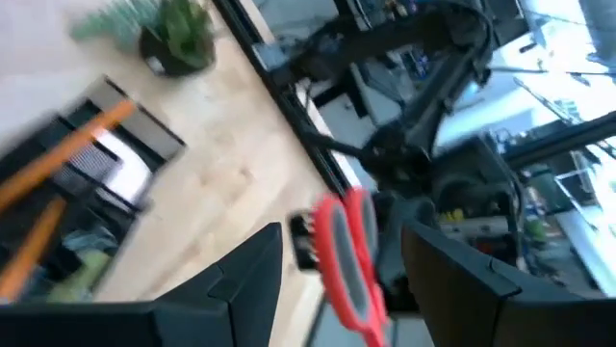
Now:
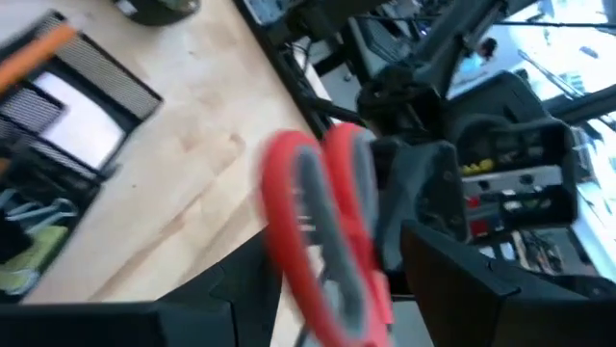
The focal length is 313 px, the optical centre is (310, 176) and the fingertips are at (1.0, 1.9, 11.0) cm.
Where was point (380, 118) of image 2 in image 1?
[379, 168]
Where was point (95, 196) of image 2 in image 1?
[130, 226]
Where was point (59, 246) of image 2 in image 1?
[102, 271]
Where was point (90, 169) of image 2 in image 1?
[128, 204]
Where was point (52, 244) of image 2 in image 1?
[96, 269]
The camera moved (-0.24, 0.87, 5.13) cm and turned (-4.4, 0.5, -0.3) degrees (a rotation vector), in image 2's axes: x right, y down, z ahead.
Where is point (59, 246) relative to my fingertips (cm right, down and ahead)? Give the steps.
Match in image 1: (102, 271)
Lens distortion: small
Without the rotation = (102, 271) rotated by (4.4, -0.5, 0.3) degrees = (102, 245)
Shift in x = 102 - 59 = 43 px
Pixels from centre = 102 - 310 = -208 px
Depth = (focal length * move right - pixels from centre * move ahead) / shift = (313 * (-0.24) - (-208) * 5.13) / 43 = (-75.12 - (-1067.04)) / 43 = 991.92 / 43 = 23.1 cm
Right of the camera: about -18.8 cm
Down from the camera: about 5.2 cm
Offset = (right, down, depth) - fingertips = (-18.8, 5.2, 23.1) - (1.0, 1.9, 11.0) = (-19.8, 3.3, 12.1) cm
Between the fingers? no
